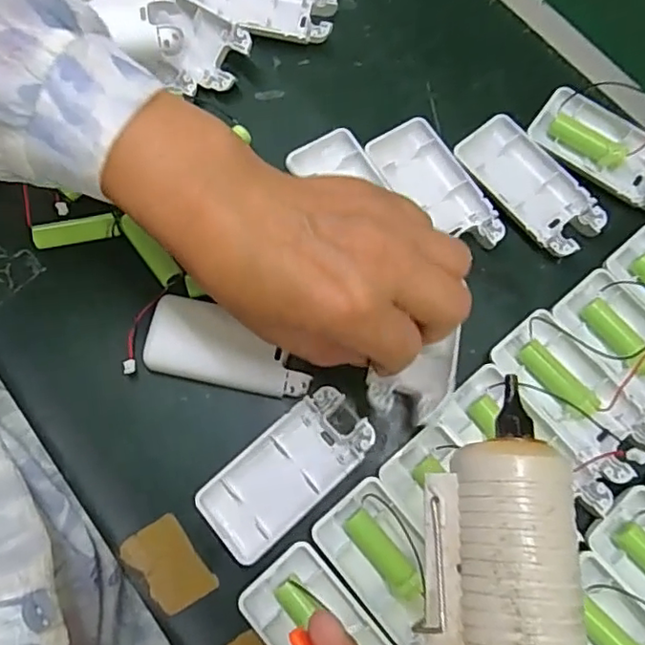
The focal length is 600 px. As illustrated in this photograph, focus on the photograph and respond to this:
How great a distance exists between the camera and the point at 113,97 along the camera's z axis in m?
0.238

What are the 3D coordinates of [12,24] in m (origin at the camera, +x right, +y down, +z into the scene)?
(-0.122, -0.118, 0.227)

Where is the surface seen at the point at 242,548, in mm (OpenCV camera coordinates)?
(-41, 115, 307)

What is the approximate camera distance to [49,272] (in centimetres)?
35.3

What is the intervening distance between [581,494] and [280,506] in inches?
6.27

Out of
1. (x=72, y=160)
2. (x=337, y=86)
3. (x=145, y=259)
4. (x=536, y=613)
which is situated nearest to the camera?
(x=536, y=613)

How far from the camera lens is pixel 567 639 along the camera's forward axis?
181mm

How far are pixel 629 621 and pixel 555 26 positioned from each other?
378 mm

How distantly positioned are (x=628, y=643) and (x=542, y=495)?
0.531 ft

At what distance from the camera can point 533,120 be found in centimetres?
37.9

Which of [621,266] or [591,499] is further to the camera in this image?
[621,266]

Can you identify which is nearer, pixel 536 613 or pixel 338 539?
pixel 536 613

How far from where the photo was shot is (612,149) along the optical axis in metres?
0.373

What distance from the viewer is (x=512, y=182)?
37.9 centimetres

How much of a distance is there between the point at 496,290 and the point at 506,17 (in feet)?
0.673

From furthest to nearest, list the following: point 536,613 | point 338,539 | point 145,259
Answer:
point 145,259 → point 338,539 → point 536,613

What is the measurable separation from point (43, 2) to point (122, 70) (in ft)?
0.121

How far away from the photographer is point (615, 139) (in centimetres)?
37.7

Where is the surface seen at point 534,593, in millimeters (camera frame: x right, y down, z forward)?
(63, 81, 183)

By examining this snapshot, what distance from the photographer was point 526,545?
188 mm

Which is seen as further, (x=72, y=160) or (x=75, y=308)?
(x=75, y=308)

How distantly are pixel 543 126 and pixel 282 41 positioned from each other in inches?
7.16

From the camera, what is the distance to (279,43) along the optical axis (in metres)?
0.401
